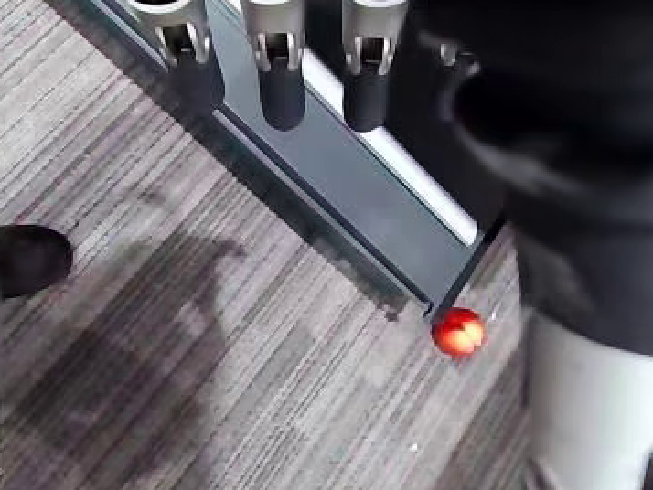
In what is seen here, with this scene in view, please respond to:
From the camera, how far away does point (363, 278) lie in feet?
2.083

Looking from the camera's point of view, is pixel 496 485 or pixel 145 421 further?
pixel 496 485

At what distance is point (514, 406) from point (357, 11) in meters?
0.642

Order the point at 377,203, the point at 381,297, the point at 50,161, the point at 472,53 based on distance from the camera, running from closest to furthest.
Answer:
the point at 472,53 < the point at 377,203 < the point at 50,161 < the point at 381,297

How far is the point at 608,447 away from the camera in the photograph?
0.292 feet

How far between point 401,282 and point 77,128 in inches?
13.85

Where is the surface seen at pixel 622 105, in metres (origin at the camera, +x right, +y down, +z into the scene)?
(0.031, -0.015, 0.058)

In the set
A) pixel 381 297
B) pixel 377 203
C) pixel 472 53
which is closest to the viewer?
pixel 472 53

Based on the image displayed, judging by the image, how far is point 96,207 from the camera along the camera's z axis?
556 mm

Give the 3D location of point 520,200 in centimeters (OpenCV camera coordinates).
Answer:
(2.6, -0.6, 7.3)

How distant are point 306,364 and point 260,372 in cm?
5.1

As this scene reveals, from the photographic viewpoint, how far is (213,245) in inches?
23.13

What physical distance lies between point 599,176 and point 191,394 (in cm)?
55.6

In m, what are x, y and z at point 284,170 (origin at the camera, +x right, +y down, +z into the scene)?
(-0.035, -0.062, 0.465)

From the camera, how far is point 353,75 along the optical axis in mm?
168

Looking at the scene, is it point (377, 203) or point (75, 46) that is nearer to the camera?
point (377, 203)

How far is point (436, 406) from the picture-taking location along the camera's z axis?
25.50 inches

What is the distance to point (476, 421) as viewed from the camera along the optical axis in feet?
2.174

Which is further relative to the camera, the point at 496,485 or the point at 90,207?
the point at 496,485

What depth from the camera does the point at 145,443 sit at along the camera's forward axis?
55.2 centimetres

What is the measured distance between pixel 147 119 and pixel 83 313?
0.205m

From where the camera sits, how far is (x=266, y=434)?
1.923ft

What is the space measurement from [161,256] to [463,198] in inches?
12.10
